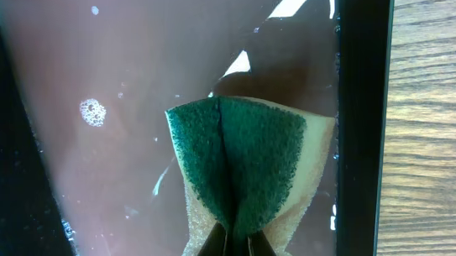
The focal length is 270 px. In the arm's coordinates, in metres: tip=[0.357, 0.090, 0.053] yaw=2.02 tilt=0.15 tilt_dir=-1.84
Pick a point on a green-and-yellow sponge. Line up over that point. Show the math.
Green-and-yellow sponge: at (243, 163)
Where the gripper would land: (235, 235)
Error right in the picture ≈ 0.001 m
Error up in the picture ≈ 0.024 m
Picture right, in the arm's axes = (cos(yaw), sin(yaw)) = (cos(2.02), sin(2.02)) = (-0.434, 0.901)
Picture up, in the arm's axes = (-sin(yaw), cos(yaw)) = (-0.901, -0.434)
Move = error right * picture right + error up * picture up = 0.001 * (-0.434, 0.901) + 0.024 * (-0.901, -0.434) = (-0.022, -0.010) m
Target = tip + move = (0.357, 0.090) + (-0.022, -0.010) = (0.335, 0.080) m
Length of the move = sqrt((-0.022)^2 + (-0.010)^2) = 0.024 m
Lined up before moving (within 0.02 m)? 0.024 >= 0.02, so no
